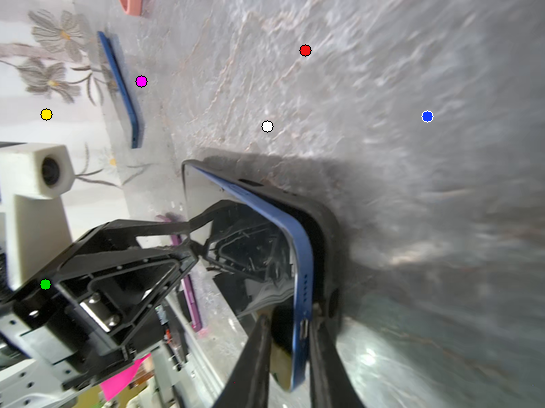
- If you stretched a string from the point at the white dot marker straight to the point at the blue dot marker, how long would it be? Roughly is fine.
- Just about 0.07 meters.
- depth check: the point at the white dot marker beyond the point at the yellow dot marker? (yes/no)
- no
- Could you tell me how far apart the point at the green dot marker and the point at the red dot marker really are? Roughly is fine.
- Close to 0.20 meters.
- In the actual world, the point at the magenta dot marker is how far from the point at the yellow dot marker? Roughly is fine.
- I get 0.50 meters.
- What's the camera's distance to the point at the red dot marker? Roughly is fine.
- About 0.08 meters.
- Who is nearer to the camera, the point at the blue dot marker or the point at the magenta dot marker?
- The closer one is the point at the blue dot marker.
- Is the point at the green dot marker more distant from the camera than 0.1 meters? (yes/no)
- yes
